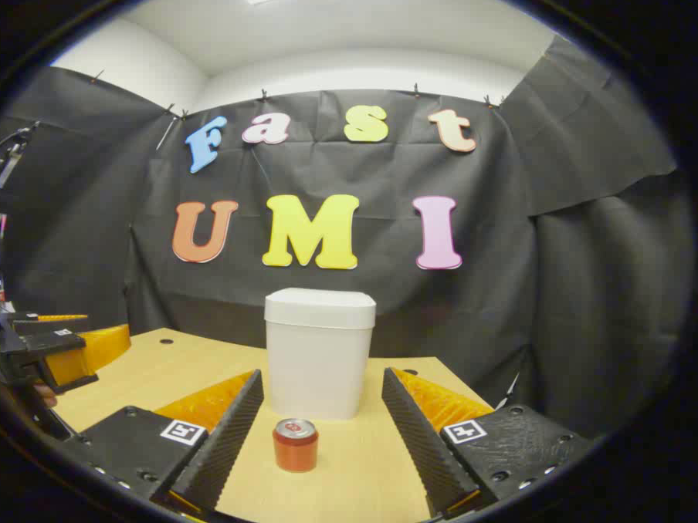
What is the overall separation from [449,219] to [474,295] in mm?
328

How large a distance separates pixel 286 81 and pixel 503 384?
6.523 ft

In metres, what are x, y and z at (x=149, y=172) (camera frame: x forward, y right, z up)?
(0.853, -0.981, 0.524)

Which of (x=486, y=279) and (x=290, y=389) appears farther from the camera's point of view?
(x=486, y=279)

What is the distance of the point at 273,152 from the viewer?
0.93 m

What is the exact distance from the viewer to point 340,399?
0.42m

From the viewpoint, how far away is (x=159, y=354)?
57.9 cm

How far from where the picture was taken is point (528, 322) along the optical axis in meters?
0.77

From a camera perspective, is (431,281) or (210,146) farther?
(210,146)

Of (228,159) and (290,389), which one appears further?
(228,159)

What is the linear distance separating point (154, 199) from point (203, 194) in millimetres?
280

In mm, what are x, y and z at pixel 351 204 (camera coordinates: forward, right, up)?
(891, 13, 238)

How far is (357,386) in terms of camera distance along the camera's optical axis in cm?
42.3

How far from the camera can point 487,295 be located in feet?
2.68

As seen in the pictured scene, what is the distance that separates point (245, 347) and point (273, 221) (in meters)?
0.56

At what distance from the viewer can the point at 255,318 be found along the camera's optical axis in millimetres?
855

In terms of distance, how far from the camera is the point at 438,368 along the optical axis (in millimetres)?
718

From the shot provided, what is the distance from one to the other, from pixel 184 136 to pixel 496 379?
2002 millimetres

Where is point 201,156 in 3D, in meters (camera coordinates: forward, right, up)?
(0.930, -0.689, 0.582)

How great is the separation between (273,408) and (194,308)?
2.132 ft

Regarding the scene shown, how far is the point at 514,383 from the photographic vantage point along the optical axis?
0.76 m
